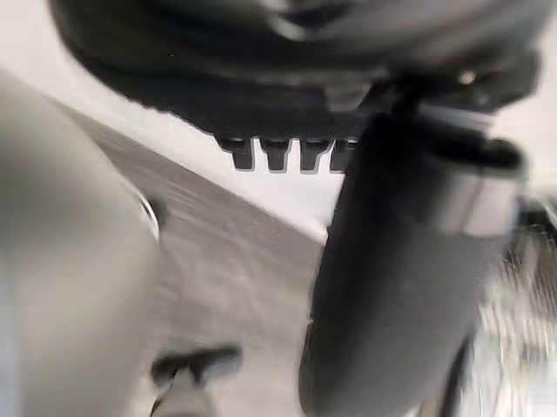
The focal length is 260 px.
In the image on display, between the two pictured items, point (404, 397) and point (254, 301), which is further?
point (254, 301)

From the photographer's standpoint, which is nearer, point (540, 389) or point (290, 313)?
point (540, 389)

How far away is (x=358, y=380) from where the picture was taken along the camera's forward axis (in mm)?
57

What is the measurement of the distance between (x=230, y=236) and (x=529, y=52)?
23.65 inches

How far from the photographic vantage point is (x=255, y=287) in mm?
624

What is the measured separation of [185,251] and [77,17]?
0.575 m

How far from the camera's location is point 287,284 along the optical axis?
2.144 ft

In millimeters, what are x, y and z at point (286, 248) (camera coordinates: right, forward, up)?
(-9, 661, -67)

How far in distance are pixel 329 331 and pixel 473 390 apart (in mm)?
313

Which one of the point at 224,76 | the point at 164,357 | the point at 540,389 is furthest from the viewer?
the point at 164,357

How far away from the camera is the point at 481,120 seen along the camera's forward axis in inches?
1.74

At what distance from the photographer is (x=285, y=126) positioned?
5.5cm

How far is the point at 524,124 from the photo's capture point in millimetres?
167

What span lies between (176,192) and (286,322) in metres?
0.407

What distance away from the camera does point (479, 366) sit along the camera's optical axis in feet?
0.889

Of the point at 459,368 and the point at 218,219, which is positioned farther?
the point at 218,219

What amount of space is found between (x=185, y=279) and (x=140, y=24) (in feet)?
1.928

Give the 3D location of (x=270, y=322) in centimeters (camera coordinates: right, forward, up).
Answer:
(-4.9, 63.0, -24.7)

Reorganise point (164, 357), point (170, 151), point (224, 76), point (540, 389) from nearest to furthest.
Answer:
point (224, 76) → point (540, 389) → point (170, 151) → point (164, 357)

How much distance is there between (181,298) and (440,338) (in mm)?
593

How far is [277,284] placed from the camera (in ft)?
2.114

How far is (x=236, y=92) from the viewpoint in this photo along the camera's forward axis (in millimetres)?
49

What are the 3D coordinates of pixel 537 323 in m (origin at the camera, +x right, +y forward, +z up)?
(0.249, 0.257, -0.103)
